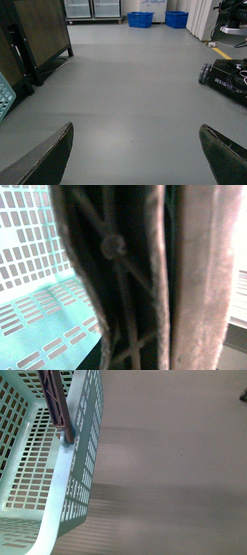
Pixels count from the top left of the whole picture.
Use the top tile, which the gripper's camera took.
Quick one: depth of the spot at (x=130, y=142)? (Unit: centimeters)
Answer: around 75.3 centimeters
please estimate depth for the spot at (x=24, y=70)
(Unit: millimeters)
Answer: around 1057 millimeters
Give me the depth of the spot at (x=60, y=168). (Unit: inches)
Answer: around 3.2 inches
